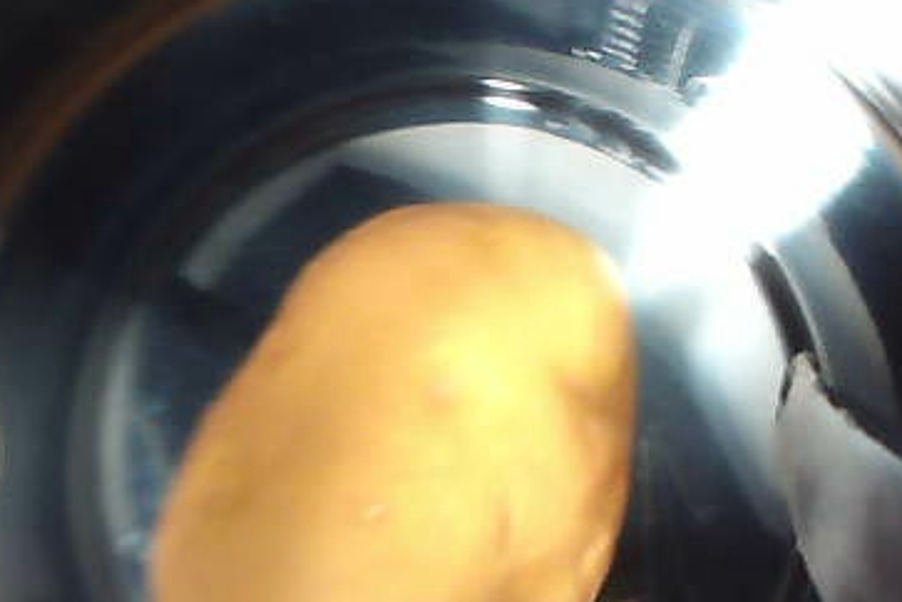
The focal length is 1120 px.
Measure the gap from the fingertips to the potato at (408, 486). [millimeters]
12 mm
